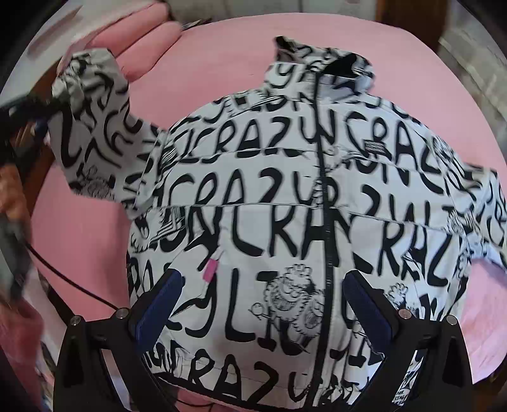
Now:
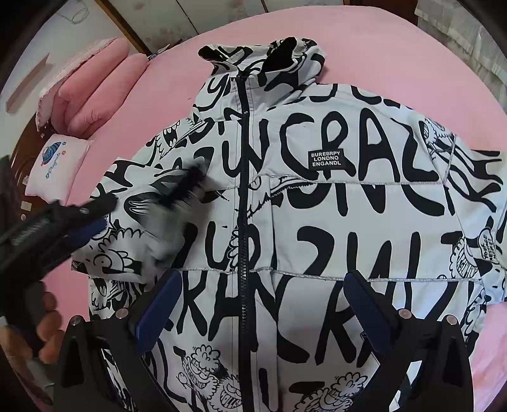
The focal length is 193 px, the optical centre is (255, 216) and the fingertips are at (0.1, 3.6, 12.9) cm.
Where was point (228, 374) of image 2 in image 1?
[316, 289]
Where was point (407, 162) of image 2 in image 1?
[422, 160]
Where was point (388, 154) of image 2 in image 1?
[412, 153]
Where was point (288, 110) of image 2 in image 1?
[348, 107]
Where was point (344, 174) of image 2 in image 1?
[385, 158]
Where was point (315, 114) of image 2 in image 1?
[367, 116]
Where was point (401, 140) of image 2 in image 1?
[420, 146]
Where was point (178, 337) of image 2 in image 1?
[270, 260]
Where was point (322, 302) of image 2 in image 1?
[377, 232]
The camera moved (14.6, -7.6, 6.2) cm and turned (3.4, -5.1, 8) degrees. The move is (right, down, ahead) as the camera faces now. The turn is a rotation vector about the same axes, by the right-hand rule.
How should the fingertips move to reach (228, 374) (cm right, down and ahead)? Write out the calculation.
In image 1: (316, 289)
Lens distortion: too large to triangulate
Depth ≈ 16.4 cm
Right of the camera ≈ -3.0 cm
Down from the camera ≈ 18.2 cm
From the fingertips = (right, down, depth) − fingertips = (-3.0, 18.2, 16.4) − (0.1, 3.6, 12.9) = (-3.1, 14.6, 3.5) cm
Between the fingers? no
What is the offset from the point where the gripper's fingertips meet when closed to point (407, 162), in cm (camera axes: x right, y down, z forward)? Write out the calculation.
In image 1: (422, 160)
Lens distortion: too large to triangulate
Depth ≈ 17.8 cm
Right of the camera ≈ 18.9 cm
Down from the camera ≈ -6.7 cm
From the fingertips = (right, down, depth) − fingertips = (18.9, -6.7, 17.8) − (0.1, 3.6, 12.9) = (18.8, -10.3, 4.9) cm
Between the fingers? no
